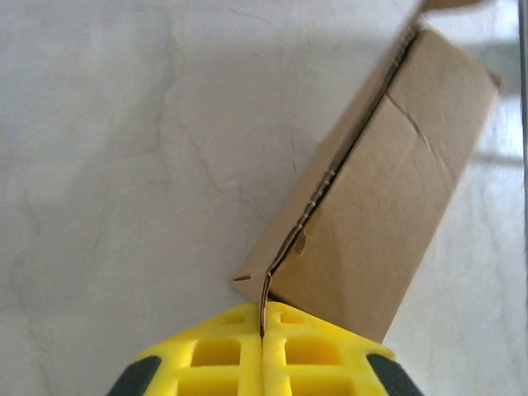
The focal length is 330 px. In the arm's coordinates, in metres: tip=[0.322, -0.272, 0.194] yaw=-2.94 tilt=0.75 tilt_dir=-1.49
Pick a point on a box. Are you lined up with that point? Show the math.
Box: pixel (388, 190)
Spot straight below the gripper: (236, 304)
Offset right in the image ≈ 0.055 m
Offset up in the image ≈ 0.047 m
Image right, in the arm's axes = (cos(yaw), sin(yaw)) = (cos(-2.94), sin(-2.94)) = (-0.980, -0.200)
Image up, in the arm's axes = (-sin(yaw), cos(yaw)) = (0.200, -0.980)
Move = offset right × image right + offset up × image up = 0.055 × (-0.980, -0.200) + 0.047 × (0.200, -0.980) = (-0.044, -0.057) m
Goal = tip + move = (0.322, -0.272) + (-0.044, -0.057) = (0.278, -0.329) m
Length of the move = √((-0.044)² + (-0.057)²) = 0.072 m
Lined up (within 0.02 m)? 0.072 ≥ 0.02, so no
